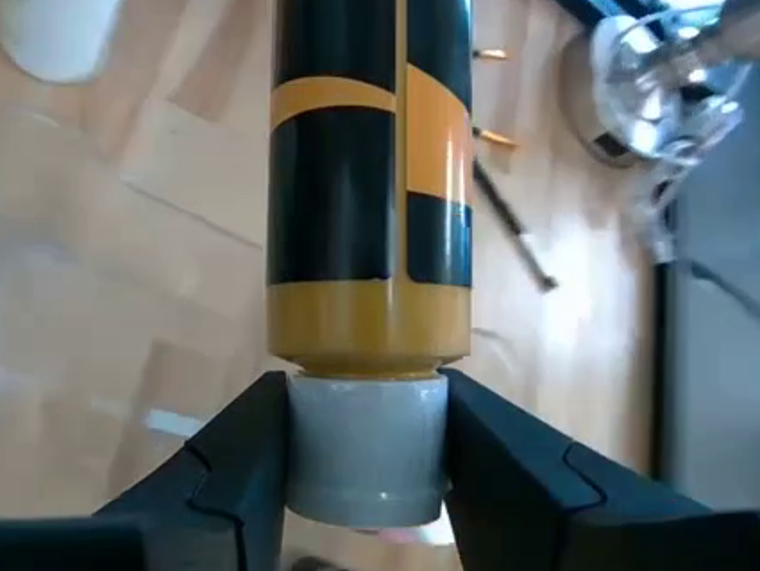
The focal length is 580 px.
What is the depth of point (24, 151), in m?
0.280
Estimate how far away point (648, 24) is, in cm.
51.2
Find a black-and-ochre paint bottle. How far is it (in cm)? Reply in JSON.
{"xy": [369, 160], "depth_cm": 8.7}
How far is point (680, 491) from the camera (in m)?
0.457
